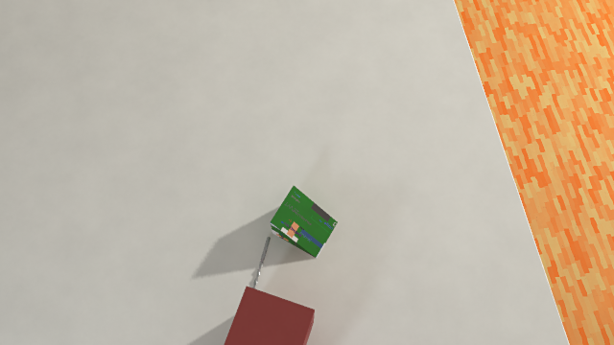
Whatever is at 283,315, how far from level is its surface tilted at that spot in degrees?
0
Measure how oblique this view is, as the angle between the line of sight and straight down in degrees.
22
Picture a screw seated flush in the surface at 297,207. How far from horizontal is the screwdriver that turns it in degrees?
53
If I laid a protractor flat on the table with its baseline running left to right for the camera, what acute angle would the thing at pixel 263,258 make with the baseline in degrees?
76
